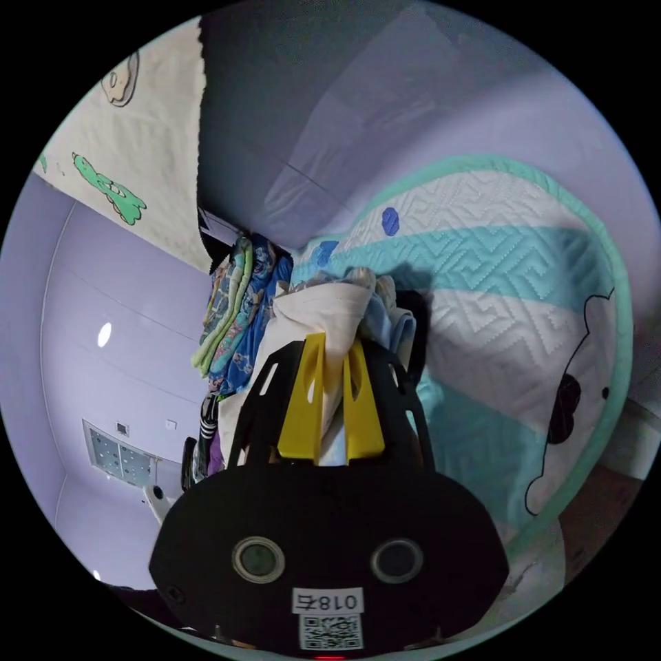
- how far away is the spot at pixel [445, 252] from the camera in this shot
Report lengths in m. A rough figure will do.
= 0.22
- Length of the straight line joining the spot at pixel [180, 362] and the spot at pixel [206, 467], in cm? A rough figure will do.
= 124
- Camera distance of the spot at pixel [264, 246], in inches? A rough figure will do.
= 33
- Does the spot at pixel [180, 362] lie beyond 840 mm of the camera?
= Yes
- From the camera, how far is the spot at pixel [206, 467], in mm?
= 832
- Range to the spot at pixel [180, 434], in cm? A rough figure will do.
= 174
